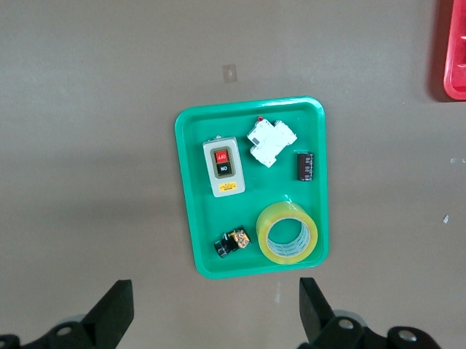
### Where does the tape sit, left or right, with respect to the gripper? Tell me briefly.
For the tape, it's right.

### Would moving the gripper 48 centimetres in its pointing direction leave it still before the tape? Write 1 for yes and 0 for no.
0

### In the direction the gripper is pointing, how far off is the green tray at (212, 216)? Tell me briefly.
38.9 centimetres along the approach axis.

### How far should the hand move laterally to line up with the green tray? Tell me briefly.
Just about 3.4 centimetres left.

